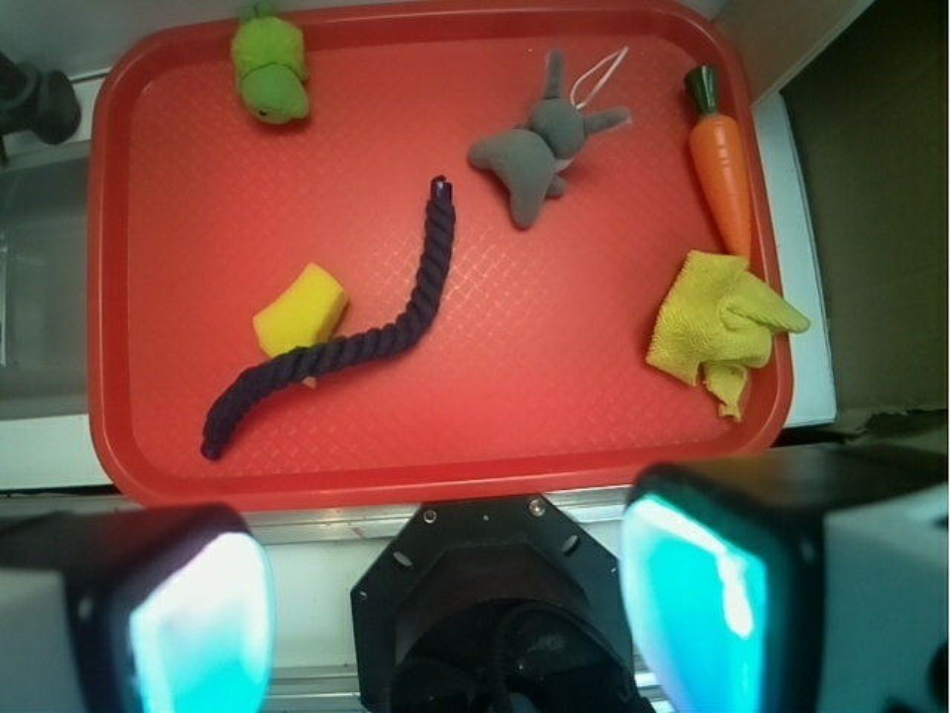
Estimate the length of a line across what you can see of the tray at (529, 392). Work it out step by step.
True size ≈ 39.8 cm
Edges: (91, 275), (769, 227)
Size in pixels = √((769 - 91)² + (275 - 227)²) = 680 px
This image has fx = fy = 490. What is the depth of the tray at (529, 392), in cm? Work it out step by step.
Depth = focal length · true size / size in pixels = 490 · 39.8 / 680 = 28.7 cm
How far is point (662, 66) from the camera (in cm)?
30.4
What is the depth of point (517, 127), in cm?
29.8
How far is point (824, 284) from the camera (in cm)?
29.7
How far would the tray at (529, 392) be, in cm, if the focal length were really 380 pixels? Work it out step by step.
Depth = focal length · true size / size in pixels = 380 · 39.8 / 680 = 22.2 cm
